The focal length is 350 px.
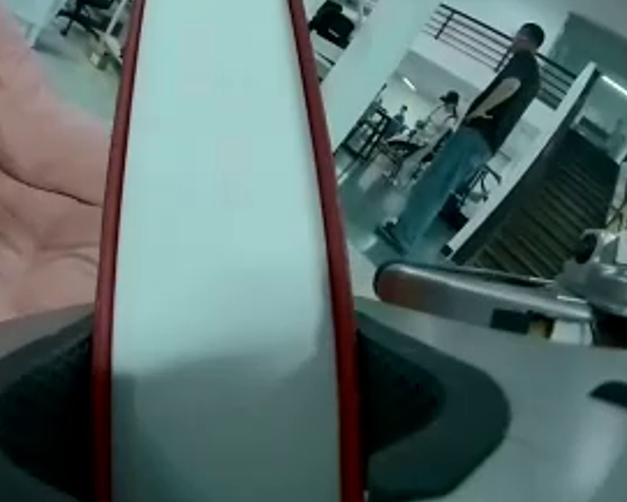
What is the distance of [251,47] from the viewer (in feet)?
0.31

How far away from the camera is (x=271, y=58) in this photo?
0.10 metres

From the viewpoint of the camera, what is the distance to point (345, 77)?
1780mm

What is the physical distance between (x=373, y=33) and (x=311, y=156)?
6.401ft

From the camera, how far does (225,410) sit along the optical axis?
91 millimetres

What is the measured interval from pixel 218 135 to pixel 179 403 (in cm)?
7.3

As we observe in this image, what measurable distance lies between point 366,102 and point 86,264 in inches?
69.33

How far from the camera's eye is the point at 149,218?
8.8 cm

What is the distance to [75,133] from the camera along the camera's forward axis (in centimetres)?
51.6

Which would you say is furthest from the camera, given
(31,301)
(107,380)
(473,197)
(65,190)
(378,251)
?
(473,197)

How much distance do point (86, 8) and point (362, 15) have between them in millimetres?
2653

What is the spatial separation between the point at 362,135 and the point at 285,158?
4963 millimetres

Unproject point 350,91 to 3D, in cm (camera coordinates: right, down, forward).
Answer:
(23.5, -85.2, 181.1)

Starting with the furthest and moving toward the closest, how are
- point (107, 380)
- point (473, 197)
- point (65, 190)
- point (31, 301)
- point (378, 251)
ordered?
1. point (473, 197)
2. point (378, 251)
3. point (65, 190)
4. point (31, 301)
5. point (107, 380)

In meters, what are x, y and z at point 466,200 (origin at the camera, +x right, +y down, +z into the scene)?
(2.060, -0.591, 4.754)

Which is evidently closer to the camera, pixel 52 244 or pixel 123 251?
pixel 123 251

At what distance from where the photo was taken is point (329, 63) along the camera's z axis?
72.04 inches

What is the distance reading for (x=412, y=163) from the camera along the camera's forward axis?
4.86 meters

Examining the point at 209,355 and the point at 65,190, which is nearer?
the point at 209,355

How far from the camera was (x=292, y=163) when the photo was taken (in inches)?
3.79

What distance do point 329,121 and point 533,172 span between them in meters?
2.31

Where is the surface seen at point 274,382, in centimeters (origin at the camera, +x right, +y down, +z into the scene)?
(-0.9, 3.5, 9.4)

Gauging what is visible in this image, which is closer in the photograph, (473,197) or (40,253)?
(40,253)
